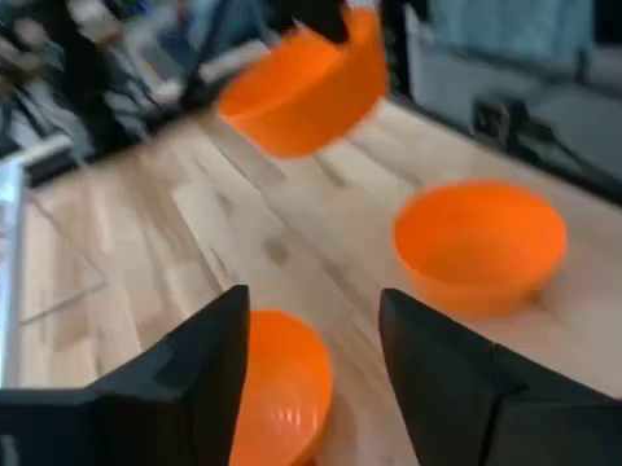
The spot at pixel [134, 163] sits sixty-three centimetres from the camera.
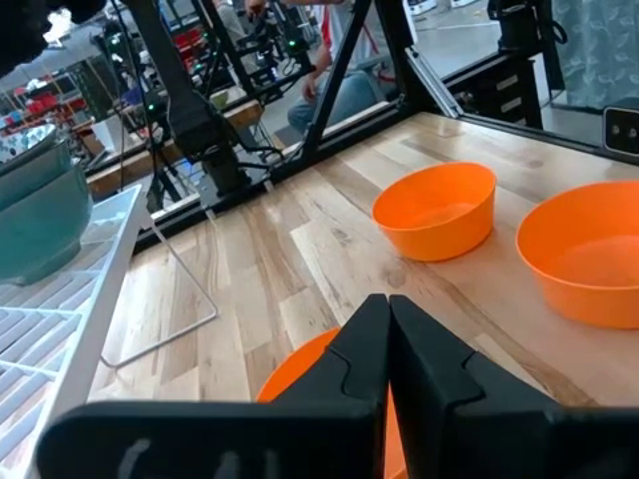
The spot at pixel [276, 180] sits seventy-six centimetres from the camera.
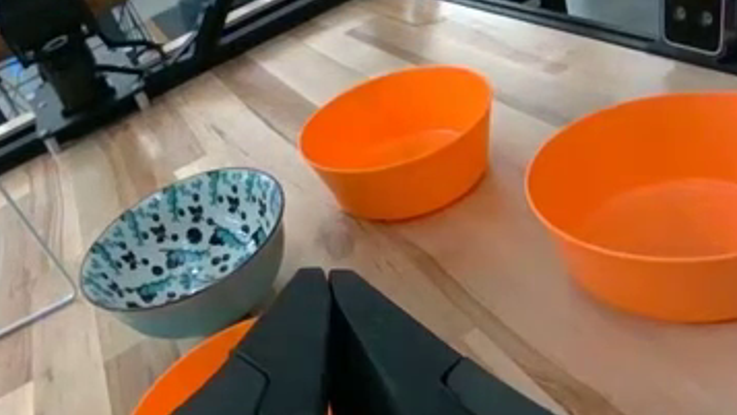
The spot at pixel [428, 36] sits sixty-two centimetres from the camera.
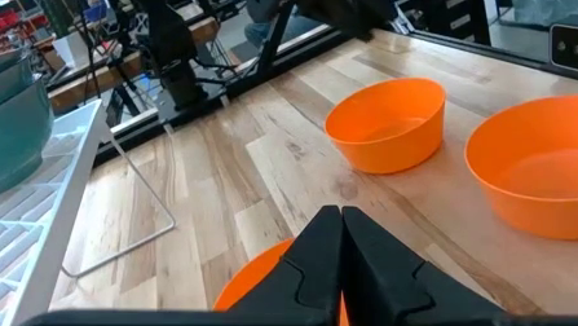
The spot at pixel [418, 246] sits thirty-one centimetres from the camera.
